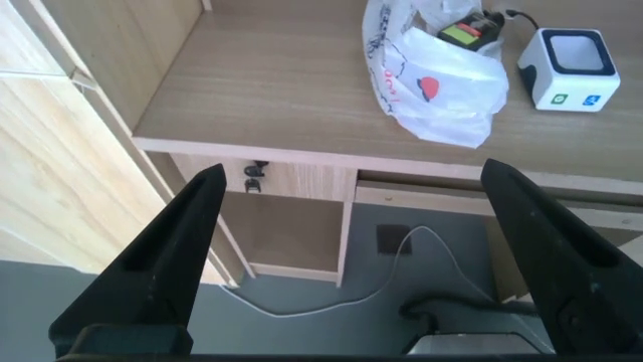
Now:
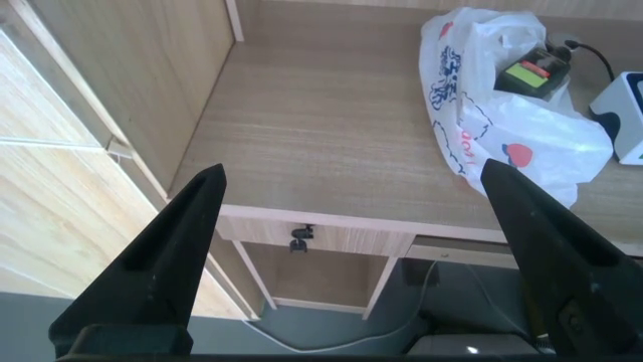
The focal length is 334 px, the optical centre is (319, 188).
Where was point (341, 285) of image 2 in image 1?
[315, 252]
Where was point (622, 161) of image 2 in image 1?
[537, 106]
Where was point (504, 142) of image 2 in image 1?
[418, 77]
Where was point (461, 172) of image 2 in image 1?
[390, 111]
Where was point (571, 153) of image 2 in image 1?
[469, 81]
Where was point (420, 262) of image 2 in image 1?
[394, 235]
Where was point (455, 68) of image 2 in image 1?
[386, 21]
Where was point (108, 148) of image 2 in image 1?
[72, 77]
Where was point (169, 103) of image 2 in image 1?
[133, 50]
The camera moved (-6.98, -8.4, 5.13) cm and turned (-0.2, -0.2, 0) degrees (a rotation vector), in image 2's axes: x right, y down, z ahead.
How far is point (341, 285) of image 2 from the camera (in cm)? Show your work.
Same point in image 1: (315, 252)
Lens distortion: small
With the camera's turn undone = (315, 252) rotated by (0.2, 0.2, 0) degrees = (316, 251)
Parallax in y = 251 - 285 = -34 px
Pixels from centre = 251 - 188 = 63 px
Depth = (focal length · move down - pixels from centre · move ahead) / parallax = (334 · (-8.4) - 63 · 5.13) / (-34) = (-2805.6 - 323.19) / (-34) = -3128.79 / (-34) = 92.0 cm
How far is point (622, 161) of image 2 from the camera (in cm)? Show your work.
Same point in image 1: (537, 106)
Lens distortion: small
With the camera's turn undone = (537, 106) rotated by (0.2, 0.2, 0) degrees = (539, 105)
Parallax in x = 539 - 622 = -83 px
Pixels from centre = 539 - 319 = 220 px
Depth = (focal length · move right - pixels from centre · move ahead) / parallax = (334 · (-6.98) - 220 · 5.13) / (-83) = (-2331.32 - 1128.6) / (-83) = -3459.92 / (-83) = 41.7 cm
